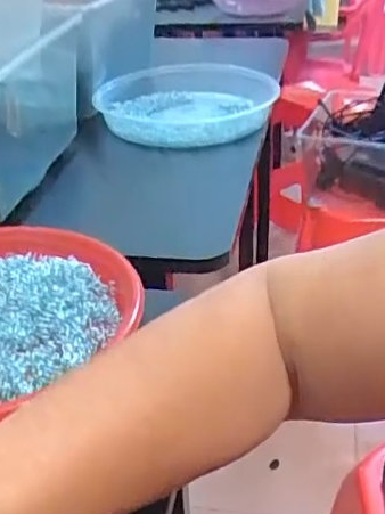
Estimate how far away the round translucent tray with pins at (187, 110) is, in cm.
85.5
